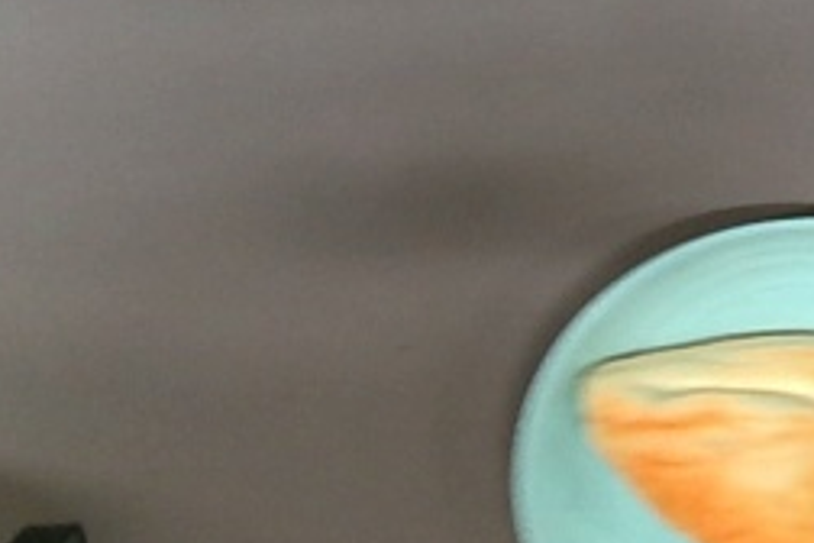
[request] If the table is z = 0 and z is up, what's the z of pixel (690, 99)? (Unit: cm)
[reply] 0.0 centimetres
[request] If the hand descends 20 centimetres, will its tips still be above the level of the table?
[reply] yes
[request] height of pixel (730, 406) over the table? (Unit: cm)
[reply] 3.0 centimetres
